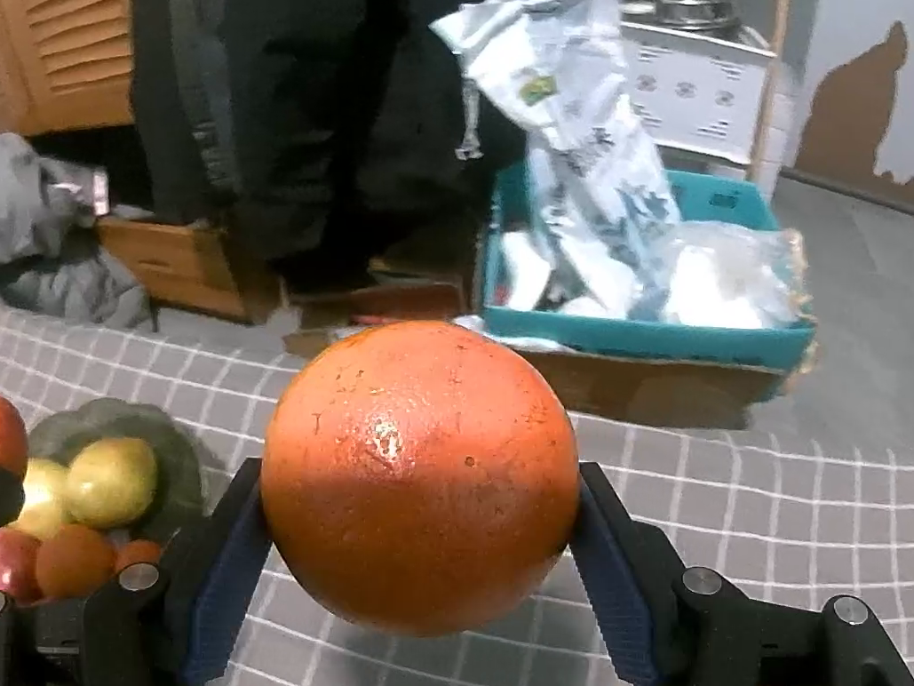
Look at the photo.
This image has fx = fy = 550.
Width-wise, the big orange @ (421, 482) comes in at 6.0 centimeters.
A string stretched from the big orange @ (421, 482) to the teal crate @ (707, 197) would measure 69.1 centimeters.
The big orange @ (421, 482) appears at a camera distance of 8.7 centimeters.
